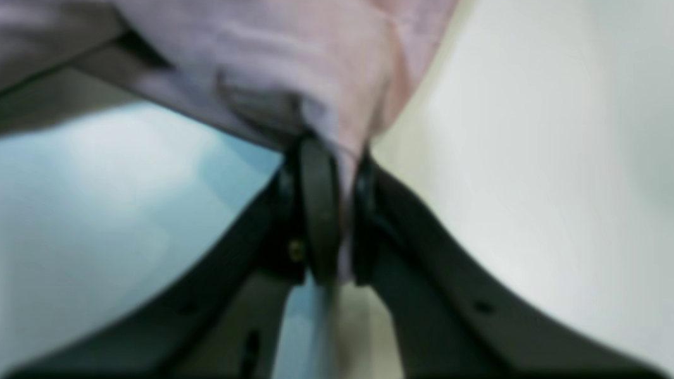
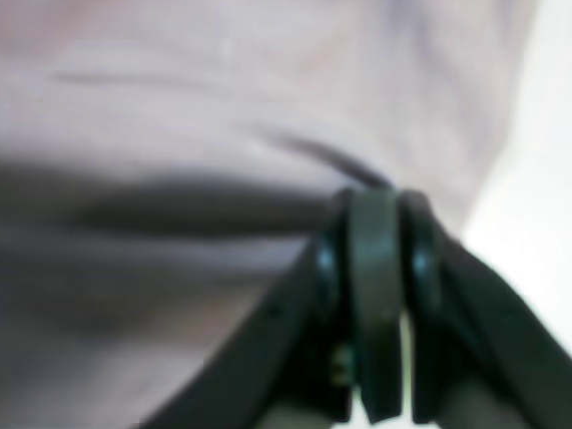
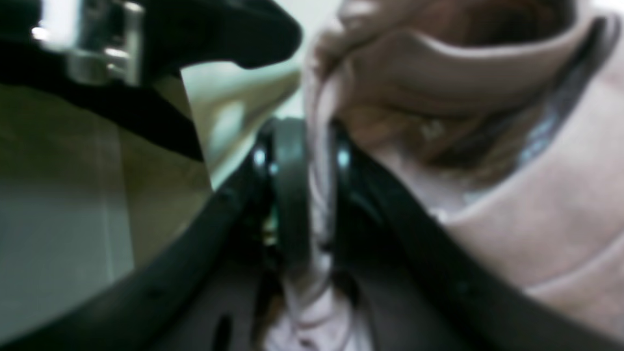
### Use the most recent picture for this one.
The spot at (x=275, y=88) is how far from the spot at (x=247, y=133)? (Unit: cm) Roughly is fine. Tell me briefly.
roughly 4 centimetres

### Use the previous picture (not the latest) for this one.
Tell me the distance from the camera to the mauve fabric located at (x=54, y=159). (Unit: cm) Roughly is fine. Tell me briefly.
Estimated at 17 centimetres.

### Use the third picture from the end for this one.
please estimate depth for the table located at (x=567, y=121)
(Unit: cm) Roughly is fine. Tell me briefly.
13 centimetres.

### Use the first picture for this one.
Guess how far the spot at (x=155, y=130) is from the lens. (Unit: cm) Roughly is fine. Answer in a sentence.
It's 12 centimetres away.

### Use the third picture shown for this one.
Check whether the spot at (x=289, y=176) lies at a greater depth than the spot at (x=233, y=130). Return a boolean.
false

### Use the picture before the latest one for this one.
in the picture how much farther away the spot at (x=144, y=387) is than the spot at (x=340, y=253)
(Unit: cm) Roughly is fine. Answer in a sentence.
Depth difference is 7 centimetres.

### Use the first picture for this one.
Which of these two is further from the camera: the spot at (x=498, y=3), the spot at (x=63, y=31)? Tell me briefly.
Looks like the spot at (x=498, y=3).

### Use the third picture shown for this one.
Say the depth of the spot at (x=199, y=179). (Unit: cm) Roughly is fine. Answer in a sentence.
I'd say 134 centimetres.

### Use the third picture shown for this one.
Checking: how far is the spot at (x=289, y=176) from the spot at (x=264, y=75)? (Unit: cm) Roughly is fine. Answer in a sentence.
It's about 18 centimetres.

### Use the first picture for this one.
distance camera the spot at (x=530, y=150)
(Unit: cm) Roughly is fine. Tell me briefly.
Around 12 centimetres.

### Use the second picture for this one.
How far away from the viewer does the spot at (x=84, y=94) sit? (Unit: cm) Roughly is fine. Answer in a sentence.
That's 17 centimetres.

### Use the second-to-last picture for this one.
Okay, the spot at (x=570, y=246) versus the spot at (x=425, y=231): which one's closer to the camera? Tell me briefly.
Going with the spot at (x=425, y=231).

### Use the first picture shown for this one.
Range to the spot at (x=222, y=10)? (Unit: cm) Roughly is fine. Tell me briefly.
Somewhere near 11 centimetres.

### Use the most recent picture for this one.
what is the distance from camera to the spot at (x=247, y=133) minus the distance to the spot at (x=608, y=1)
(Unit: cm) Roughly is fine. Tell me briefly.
About 11 centimetres.

